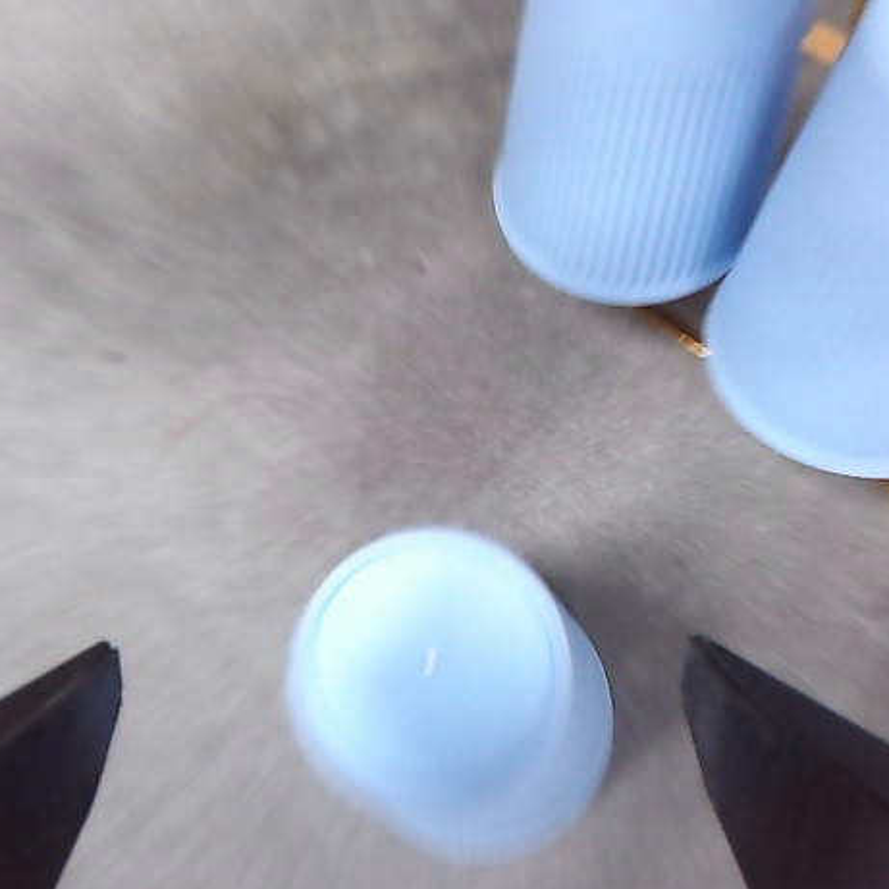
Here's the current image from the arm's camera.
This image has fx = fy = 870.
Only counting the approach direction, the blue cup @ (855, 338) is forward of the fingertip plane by nine centimetres.
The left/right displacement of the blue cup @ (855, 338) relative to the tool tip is ten centimetres right.
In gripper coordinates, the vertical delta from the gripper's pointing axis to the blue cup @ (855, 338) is three centimetres up.
